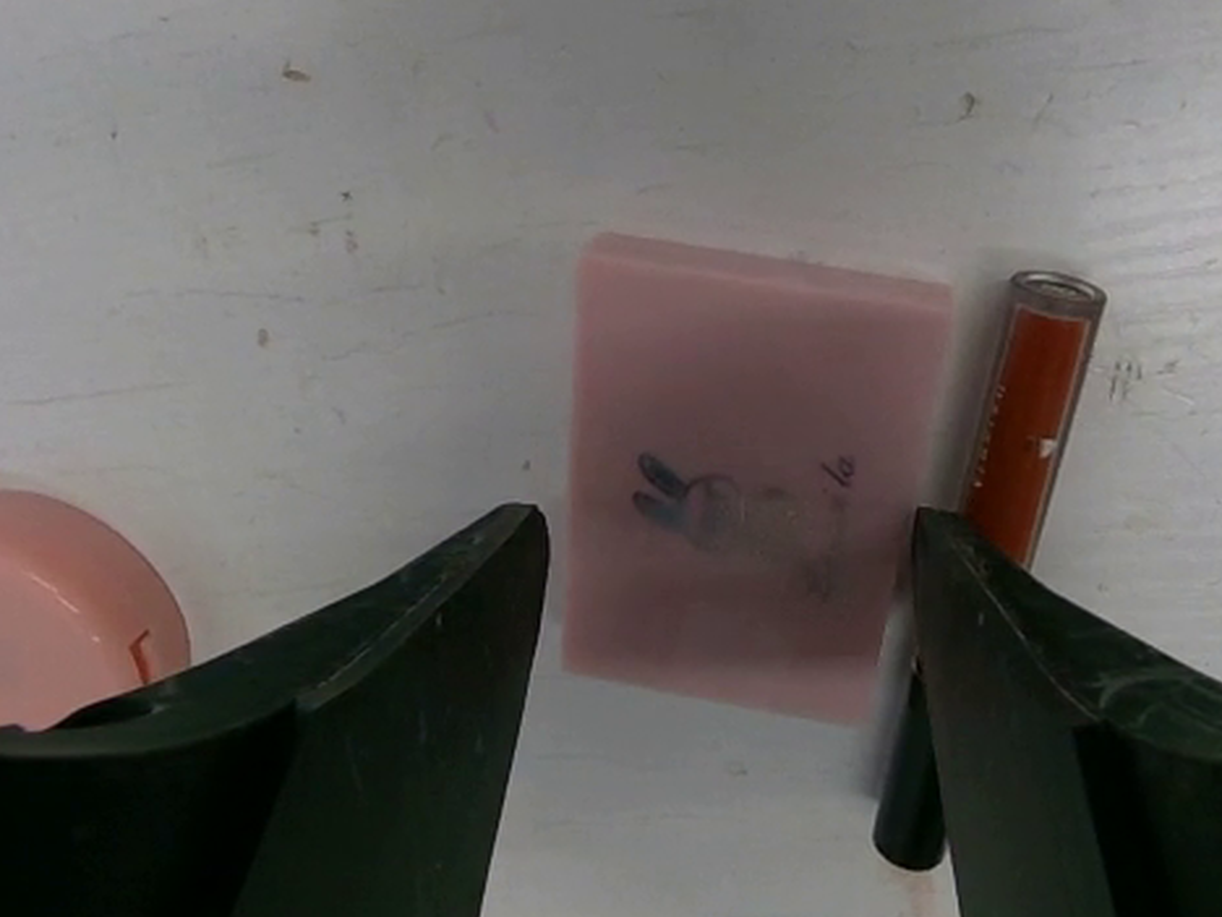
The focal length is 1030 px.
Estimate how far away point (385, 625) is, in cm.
9.7
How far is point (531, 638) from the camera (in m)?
0.141
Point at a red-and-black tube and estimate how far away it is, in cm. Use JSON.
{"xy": [1019, 432], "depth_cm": 14.1}
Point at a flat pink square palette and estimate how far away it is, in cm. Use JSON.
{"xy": [753, 471], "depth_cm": 15.2}
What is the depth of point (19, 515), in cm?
18.1
